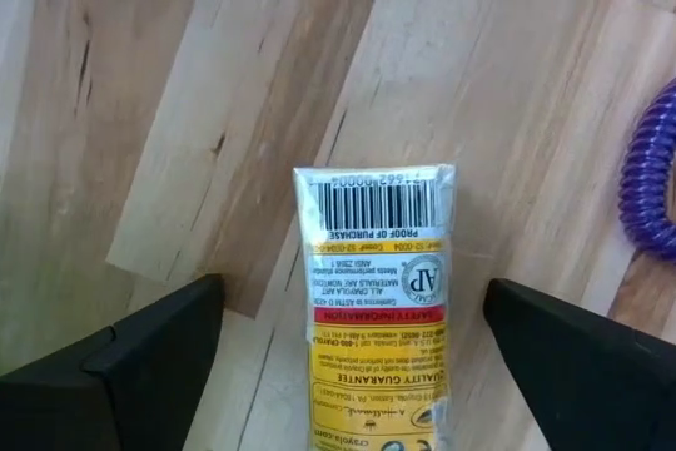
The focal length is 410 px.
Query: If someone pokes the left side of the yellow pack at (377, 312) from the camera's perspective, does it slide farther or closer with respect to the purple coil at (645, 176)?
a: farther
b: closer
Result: b
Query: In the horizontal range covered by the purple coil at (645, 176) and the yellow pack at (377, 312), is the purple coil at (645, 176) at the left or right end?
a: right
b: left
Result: a
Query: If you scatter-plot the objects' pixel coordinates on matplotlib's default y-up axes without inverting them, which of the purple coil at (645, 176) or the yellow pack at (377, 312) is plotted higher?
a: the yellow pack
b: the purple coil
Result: a
